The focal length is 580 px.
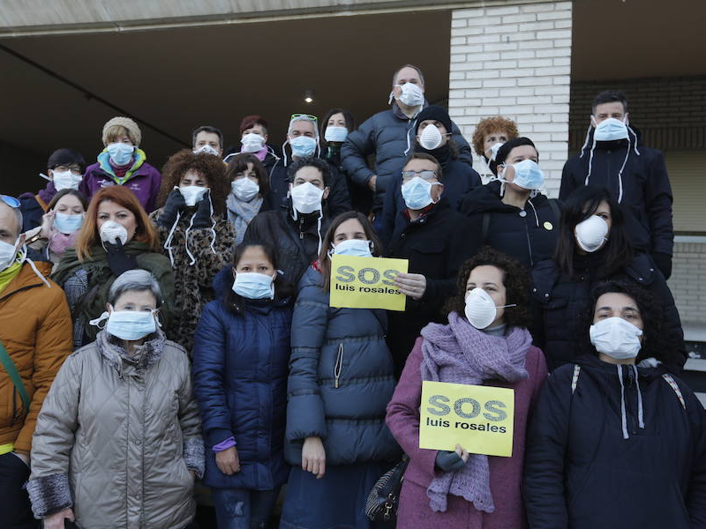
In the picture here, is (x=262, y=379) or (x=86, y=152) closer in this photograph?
(x=262, y=379)

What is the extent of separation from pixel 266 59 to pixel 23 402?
6.91 meters

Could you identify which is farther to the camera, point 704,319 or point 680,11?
point 704,319

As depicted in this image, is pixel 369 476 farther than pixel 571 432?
Yes

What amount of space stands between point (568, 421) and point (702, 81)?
26.3 ft

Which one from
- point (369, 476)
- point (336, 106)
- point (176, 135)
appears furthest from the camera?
point (176, 135)

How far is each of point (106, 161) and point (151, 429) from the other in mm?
2881

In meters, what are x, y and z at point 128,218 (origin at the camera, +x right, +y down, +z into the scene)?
(-1.30, -0.27, 3.32)

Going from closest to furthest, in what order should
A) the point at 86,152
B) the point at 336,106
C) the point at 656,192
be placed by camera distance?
the point at 656,192 → the point at 336,106 → the point at 86,152

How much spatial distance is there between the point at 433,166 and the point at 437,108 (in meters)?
0.82

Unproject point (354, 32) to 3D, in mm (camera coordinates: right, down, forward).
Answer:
(15, -2957, 7382)

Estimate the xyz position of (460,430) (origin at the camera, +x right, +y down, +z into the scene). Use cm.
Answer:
(44, 68, 238)

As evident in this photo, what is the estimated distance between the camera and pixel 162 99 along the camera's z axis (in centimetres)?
1076

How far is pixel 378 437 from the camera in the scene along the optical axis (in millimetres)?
2852

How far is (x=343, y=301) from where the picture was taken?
2883 millimetres

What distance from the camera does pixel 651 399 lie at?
95.3 inches

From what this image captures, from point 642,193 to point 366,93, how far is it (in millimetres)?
6707

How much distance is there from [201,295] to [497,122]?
289 cm

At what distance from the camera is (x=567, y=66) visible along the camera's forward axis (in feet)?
18.8

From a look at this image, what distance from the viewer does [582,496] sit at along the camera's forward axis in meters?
2.34

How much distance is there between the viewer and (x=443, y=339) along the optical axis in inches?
101

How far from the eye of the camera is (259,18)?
265 inches

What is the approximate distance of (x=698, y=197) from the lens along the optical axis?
866 centimetres
